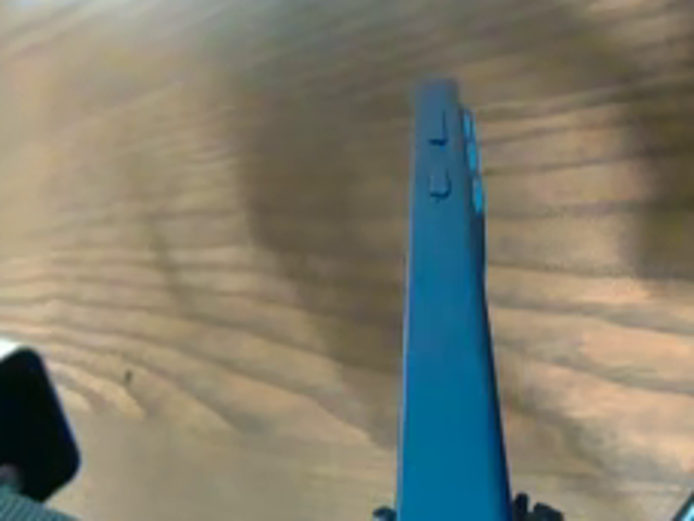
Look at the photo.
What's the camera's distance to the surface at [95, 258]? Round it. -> About 0.49 metres.
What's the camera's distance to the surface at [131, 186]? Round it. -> About 0.45 metres.
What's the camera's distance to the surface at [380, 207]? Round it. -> About 0.30 metres.
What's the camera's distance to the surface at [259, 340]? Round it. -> About 0.36 metres.
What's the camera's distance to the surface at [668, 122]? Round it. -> About 0.22 metres.
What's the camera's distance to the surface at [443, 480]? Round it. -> About 0.08 metres.
